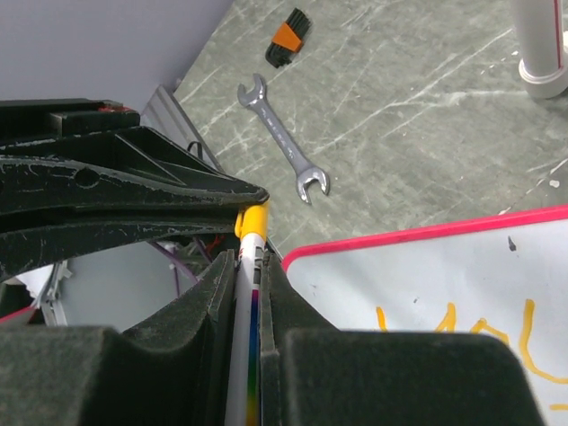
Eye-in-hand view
Q1. the camera and the white marker at (248,342) less than 59 mm apart?
A1. No.

Q2. If you stretched a string from the white marker at (248,342) straight to the spot at (98,312), how long would it be?
A2. It comes to 730 mm.

Q3. What's the camera's distance to the spot at (98,312)?
A3. Estimated at 727 mm.

